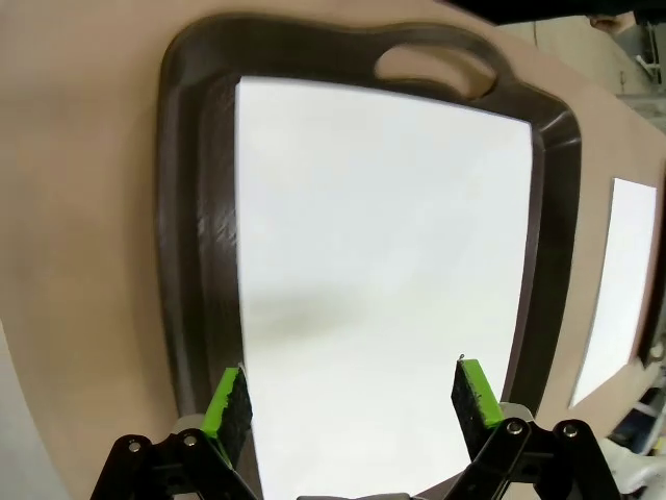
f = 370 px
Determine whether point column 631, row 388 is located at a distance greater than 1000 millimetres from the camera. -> no
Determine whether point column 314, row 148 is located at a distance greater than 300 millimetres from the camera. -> no
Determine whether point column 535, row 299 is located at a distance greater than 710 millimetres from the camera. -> no
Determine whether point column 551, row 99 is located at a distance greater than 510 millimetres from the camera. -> no
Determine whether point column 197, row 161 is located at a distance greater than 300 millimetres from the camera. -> no
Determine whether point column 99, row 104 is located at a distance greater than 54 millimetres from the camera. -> yes
